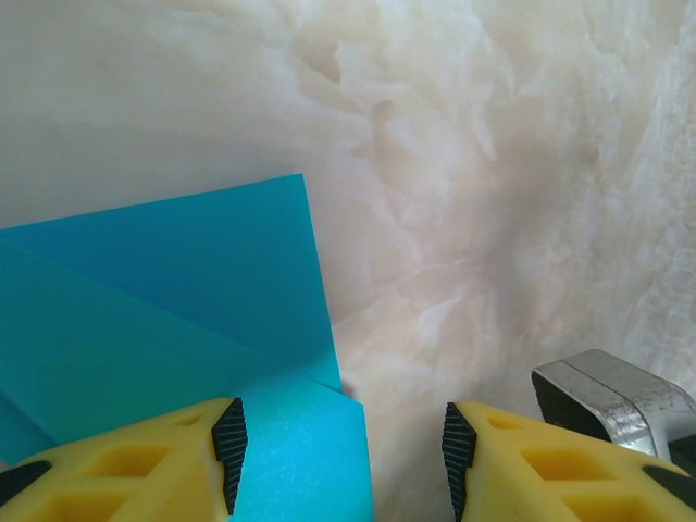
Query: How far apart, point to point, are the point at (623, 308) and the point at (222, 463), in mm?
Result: About 246 millimetres, straight-line.
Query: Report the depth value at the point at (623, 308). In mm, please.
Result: I'd say 243 millimetres.
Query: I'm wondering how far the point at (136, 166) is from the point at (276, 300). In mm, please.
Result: About 40 millimetres, straight-line.
